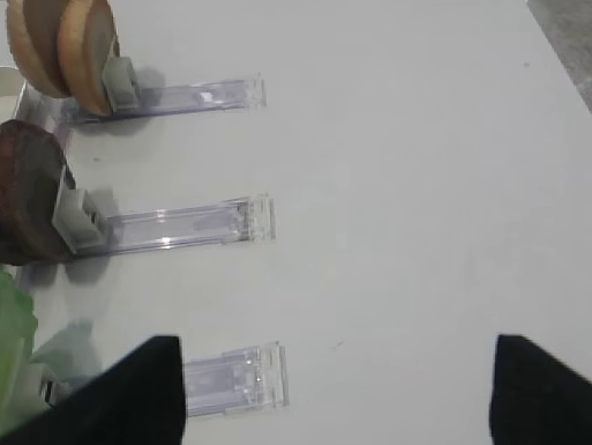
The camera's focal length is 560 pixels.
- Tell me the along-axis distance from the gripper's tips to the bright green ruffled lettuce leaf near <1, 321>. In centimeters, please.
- 15.4 cm
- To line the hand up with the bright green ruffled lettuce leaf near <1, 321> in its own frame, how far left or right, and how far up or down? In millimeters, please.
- Left: 171 mm and down: 70 mm
